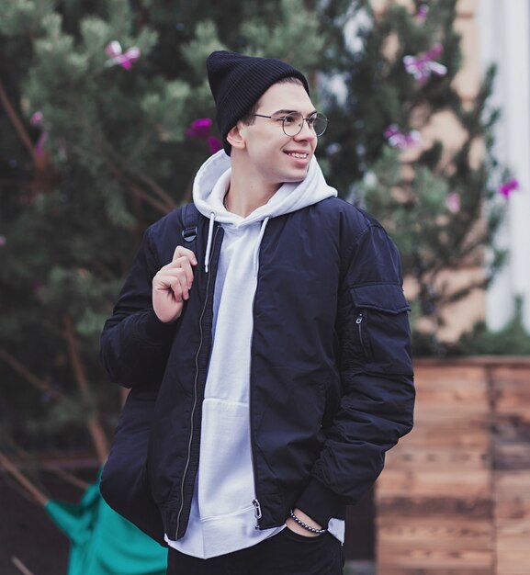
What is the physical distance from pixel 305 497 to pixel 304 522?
57mm

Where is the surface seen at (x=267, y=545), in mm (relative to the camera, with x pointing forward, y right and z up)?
(2197, 6, -568)

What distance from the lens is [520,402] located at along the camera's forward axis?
15.5 feet

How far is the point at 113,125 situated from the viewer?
4.16 m

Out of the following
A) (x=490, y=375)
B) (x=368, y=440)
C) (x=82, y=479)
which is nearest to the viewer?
(x=368, y=440)

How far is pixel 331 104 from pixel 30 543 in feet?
9.19

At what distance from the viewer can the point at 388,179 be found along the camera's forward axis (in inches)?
160

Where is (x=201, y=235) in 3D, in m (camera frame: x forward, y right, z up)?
(2.36, -0.15, 0.12)

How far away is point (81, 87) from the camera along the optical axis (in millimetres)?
3797

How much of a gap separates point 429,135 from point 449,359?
5.26 feet

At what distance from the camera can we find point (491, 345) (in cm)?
521

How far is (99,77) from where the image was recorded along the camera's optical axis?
13.2 feet

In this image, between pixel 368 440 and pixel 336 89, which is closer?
pixel 368 440

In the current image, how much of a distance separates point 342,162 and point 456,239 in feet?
2.21

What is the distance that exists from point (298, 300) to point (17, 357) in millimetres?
3335

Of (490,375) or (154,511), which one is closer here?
(154,511)

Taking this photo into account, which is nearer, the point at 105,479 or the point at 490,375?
the point at 105,479

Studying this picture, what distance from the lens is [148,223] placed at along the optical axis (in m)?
4.77

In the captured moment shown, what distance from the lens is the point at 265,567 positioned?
2.20m

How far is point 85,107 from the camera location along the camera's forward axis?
3834mm

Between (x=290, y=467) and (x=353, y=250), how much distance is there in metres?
0.50

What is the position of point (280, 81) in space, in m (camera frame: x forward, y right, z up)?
(2.30, 0.04, 0.48)

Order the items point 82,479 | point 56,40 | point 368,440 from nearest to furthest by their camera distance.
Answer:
point 368,440 → point 56,40 → point 82,479
